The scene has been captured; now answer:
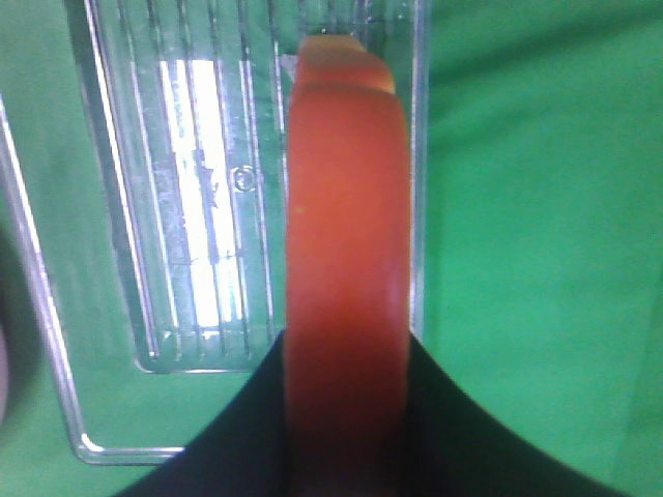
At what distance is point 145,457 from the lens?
219mm

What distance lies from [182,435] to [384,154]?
0.236 meters

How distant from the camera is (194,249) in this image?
23.0cm

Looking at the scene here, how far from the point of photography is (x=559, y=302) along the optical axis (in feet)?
0.775

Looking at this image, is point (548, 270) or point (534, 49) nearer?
point (534, 49)

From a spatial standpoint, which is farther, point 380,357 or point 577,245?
point 577,245

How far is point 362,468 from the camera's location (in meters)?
0.077

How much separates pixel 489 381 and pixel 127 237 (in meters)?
0.181

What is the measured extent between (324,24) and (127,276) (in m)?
0.138

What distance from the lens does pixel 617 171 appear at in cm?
21.6

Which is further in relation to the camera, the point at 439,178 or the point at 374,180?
the point at 439,178

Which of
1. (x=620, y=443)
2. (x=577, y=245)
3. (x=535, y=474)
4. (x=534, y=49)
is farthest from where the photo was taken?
(x=620, y=443)

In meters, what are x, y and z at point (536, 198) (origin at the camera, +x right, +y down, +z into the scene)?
(0.086, -0.014, 0.220)

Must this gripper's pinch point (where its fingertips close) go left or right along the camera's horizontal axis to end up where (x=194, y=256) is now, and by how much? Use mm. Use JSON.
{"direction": "left", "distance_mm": 61}

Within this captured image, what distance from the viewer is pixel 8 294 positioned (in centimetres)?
23.8

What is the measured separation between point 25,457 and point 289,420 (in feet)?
0.857

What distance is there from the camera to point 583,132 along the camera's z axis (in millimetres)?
210

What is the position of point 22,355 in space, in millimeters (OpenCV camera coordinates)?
(-147, 60, 249)

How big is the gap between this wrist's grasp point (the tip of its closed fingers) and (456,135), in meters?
0.125

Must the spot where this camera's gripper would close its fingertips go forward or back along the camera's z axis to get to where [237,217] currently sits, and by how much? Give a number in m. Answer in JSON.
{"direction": "forward", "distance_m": 0.105}

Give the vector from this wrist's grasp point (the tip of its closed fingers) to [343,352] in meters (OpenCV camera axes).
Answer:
(0.002, -0.014, -0.046)

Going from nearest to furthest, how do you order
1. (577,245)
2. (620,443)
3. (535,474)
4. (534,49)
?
(535,474) → (534,49) → (577,245) → (620,443)

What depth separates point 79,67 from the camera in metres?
0.204

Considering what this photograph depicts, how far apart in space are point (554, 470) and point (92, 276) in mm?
217

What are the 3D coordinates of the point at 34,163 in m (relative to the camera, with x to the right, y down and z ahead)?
(-0.123, -0.028, 0.217)

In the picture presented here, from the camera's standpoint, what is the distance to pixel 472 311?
0.238 m

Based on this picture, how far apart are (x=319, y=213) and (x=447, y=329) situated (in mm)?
184
